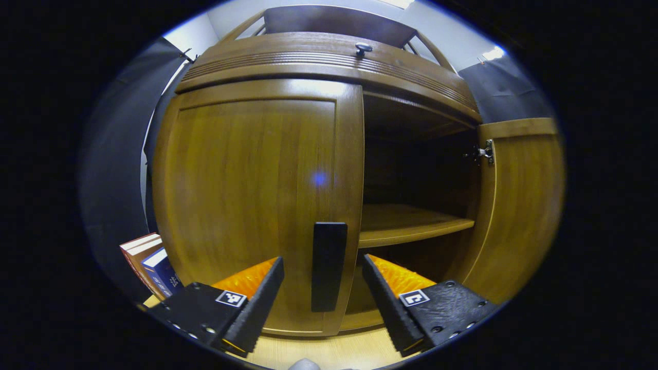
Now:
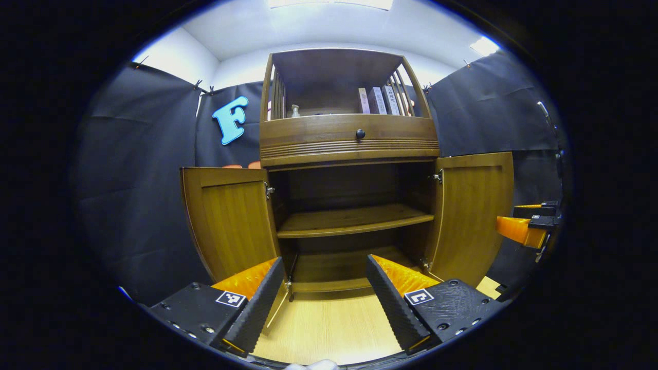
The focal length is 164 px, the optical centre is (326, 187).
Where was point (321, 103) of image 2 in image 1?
hidden
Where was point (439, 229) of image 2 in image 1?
[482, 241]
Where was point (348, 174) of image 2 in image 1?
hidden
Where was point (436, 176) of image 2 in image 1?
[481, 151]
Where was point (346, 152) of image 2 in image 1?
[339, 66]
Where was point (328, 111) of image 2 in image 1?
hidden
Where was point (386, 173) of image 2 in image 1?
[388, 160]
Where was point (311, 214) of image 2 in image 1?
hidden
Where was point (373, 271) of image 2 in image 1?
on the gripper
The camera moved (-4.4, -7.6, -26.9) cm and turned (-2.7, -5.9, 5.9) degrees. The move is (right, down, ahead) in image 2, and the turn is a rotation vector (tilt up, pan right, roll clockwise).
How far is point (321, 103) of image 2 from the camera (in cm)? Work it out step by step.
In image 1: hidden, so can't triangulate
Estimated depth ≈ 73.7 cm
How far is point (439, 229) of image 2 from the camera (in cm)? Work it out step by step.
In image 1: (482, 241)
Lens distortion: too large to triangulate
Estimated depth ≈ 42.5 cm
